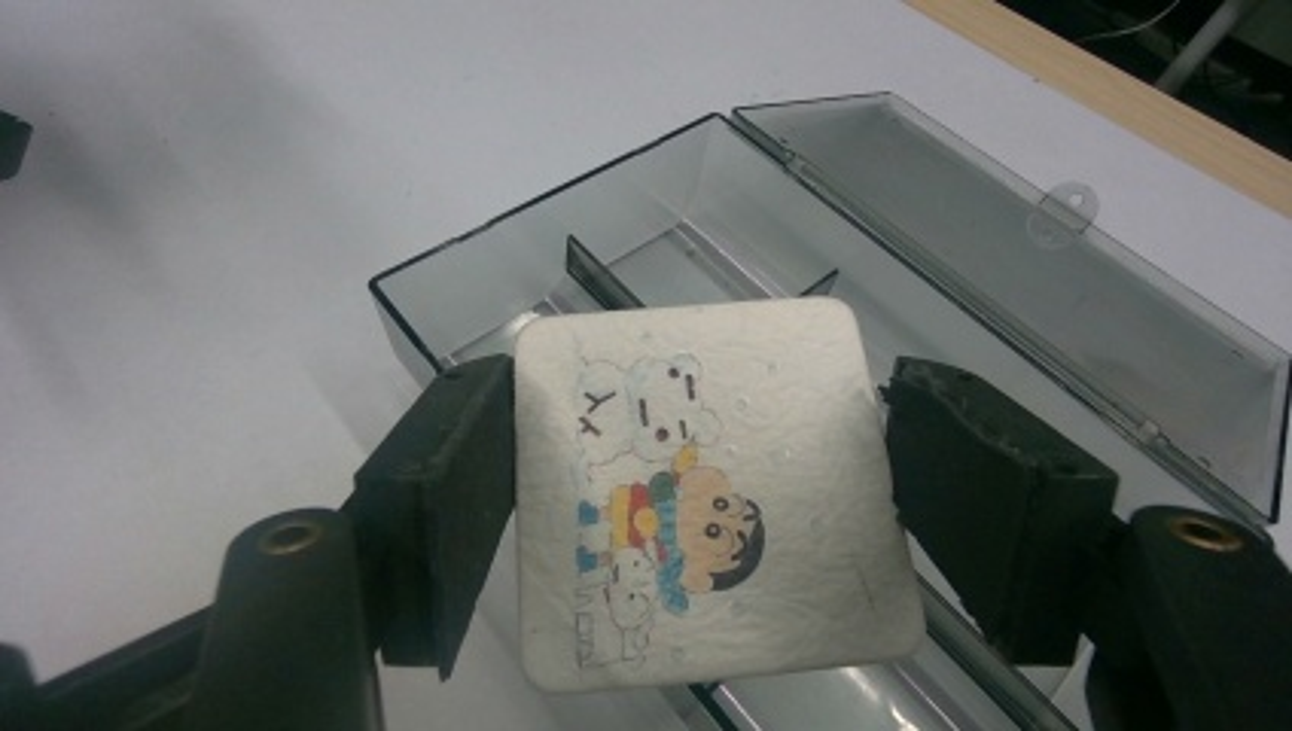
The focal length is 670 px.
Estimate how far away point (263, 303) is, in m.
0.208
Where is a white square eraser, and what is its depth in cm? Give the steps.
Pixel: (714, 561)
Edges: (696, 308), (726, 679)
Size in pixels = √((726 - 696)² + (679 - 308)²) = 372 px
Actual size ≈ 5.0 cm
Depth = focal length · actual size / size in pixels = 670 · 5.0 / 372 = 9.0 cm
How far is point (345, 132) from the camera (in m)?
0.255
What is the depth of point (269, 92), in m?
0.262
